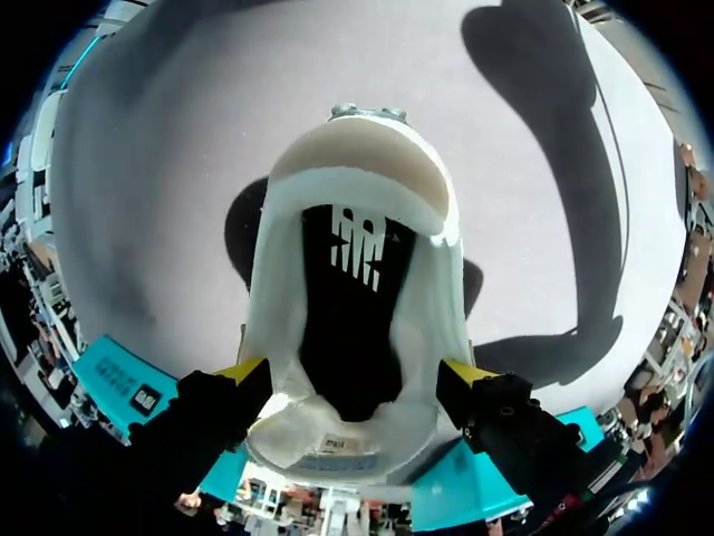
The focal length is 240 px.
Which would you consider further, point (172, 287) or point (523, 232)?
point (172, 287)

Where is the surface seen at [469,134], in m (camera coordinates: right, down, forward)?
(0.081, -0.099, 0.133)

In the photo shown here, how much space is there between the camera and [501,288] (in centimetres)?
17.8

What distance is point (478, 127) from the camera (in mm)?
130

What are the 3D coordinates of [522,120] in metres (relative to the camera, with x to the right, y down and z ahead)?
(0.131, -0.120, 0.120)

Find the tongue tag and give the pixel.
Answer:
[335,442]

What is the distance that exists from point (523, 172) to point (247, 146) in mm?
215

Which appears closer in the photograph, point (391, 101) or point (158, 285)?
point (391, 101)

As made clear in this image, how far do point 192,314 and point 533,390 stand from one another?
45.7 centimetres

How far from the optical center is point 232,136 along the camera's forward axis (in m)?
0.145

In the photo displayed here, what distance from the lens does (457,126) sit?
0.432 feet

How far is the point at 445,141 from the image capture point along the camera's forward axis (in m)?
0.137

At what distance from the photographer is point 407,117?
134mm

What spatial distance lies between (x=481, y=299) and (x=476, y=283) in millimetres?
18

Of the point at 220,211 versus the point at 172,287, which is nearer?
the point at 220,211

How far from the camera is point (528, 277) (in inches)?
6.75

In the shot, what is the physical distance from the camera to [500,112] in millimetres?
121

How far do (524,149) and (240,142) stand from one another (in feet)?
0.727
